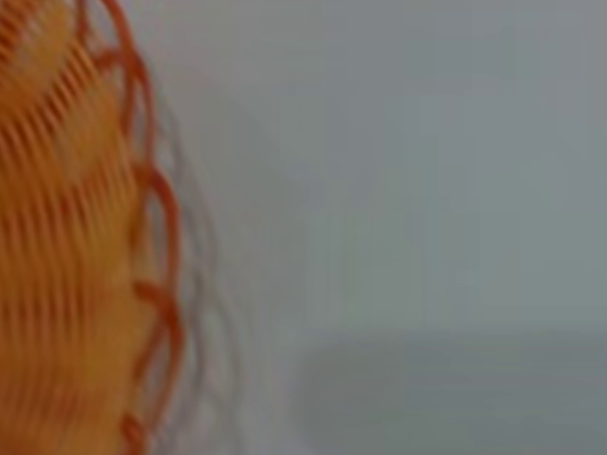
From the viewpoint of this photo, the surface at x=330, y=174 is thirty-two centimetres away.
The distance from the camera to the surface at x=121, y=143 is twenty-eight centimetres.
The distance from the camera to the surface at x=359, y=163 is thirty-three centimetres.
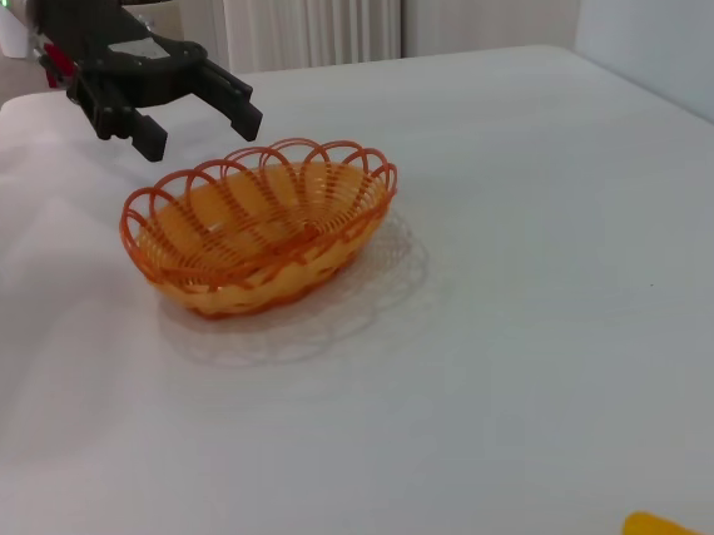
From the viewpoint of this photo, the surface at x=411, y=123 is sixty-seven centimetres away.
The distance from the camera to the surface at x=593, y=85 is seventy-five centimetres.
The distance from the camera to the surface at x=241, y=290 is thirty-eight centimetres.
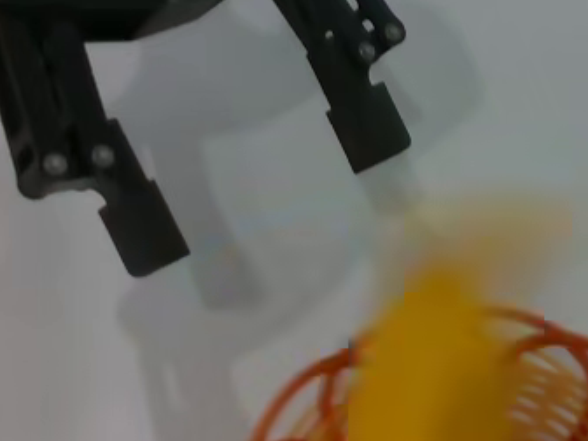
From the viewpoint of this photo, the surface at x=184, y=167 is thirty-three centimetres away.
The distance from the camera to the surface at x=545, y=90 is thirty-five centimetres.
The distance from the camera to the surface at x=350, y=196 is thirty-two centimetres.
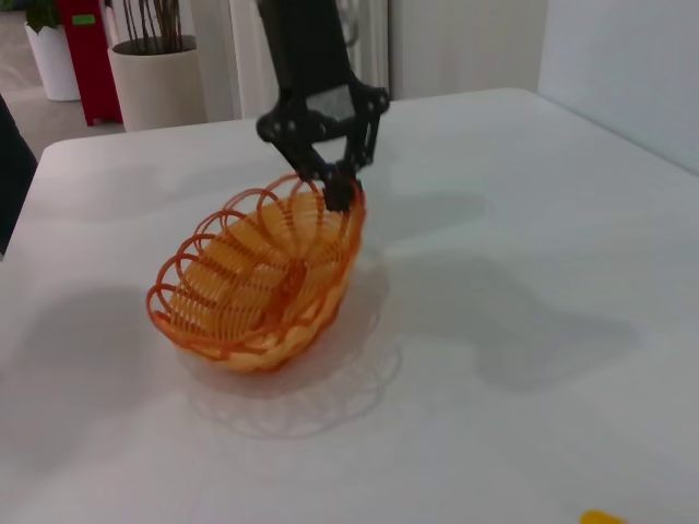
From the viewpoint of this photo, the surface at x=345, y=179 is forty-two centimetres away.
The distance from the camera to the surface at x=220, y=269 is forty-four centimetres.
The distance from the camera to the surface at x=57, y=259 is fifty-two centimetres.
